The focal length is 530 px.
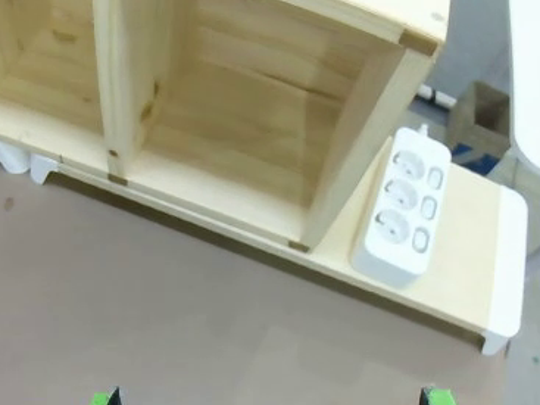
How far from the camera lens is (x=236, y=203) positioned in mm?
515

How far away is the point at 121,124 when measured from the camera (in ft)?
1.455

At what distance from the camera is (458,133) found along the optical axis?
72.60 inches

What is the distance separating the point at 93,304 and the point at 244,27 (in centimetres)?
32.2

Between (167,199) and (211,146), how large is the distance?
0.238 ft

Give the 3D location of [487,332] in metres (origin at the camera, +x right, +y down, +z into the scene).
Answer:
(0.232, 0.133, 0.522)

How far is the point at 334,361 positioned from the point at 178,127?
28.9 cm

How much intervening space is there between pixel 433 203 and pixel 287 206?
0.504 ft

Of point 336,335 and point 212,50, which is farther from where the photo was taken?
point 212,50

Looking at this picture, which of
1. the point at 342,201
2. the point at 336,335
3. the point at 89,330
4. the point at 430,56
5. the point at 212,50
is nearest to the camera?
the point at 430,56

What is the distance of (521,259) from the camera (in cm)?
57.7

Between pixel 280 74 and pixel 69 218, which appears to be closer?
pixel 69 218

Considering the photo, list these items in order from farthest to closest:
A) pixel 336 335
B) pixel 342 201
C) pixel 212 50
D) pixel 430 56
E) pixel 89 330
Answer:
pixel 212 50
pixel 336 335
pixel 89 330
pixel 342 201
pixel 430 56

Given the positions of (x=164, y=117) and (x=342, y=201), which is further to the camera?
(x=164, y=117)

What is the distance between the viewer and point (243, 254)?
56.5cm

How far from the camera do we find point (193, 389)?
0.482 meters

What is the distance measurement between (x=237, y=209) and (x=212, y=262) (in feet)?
0.247

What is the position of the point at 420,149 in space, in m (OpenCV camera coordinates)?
(0.166, -0.061, 0.577)

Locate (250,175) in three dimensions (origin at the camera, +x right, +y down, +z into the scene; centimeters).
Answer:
(-1.9, -2.7, 53.3)

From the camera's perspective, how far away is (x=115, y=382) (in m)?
0.470

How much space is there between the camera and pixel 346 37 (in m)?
0.517

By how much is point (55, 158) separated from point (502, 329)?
19.60 inches

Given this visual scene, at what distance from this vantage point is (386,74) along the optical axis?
339 millimetres
